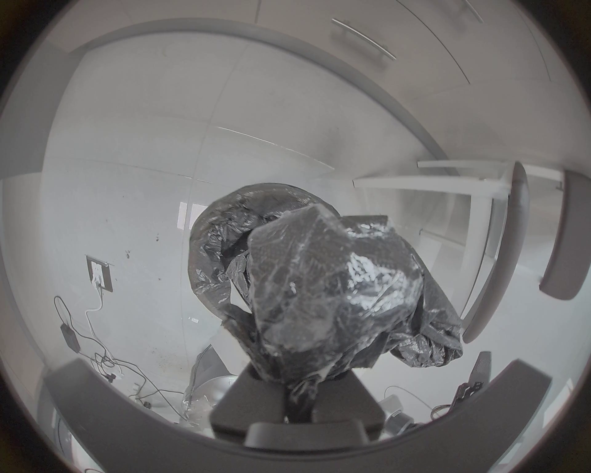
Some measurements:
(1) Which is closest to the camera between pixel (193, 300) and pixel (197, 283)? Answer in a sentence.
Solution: I'd say pixel (197, 283).
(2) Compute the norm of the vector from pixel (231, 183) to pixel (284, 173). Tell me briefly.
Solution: Roughly 0.146 meters.
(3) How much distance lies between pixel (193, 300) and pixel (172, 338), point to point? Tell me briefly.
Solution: Around 0.243 meters.
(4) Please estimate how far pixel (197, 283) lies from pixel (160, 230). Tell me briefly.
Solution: Roughly 0.308 meters.
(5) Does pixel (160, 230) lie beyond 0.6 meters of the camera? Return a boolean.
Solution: false
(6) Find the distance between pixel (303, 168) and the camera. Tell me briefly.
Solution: Around 0.430 meters.
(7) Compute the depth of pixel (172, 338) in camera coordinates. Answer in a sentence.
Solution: The camera is 0.461 meters from pixel (172, 338).
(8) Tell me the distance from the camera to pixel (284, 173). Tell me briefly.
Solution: Around 0.420 meters.
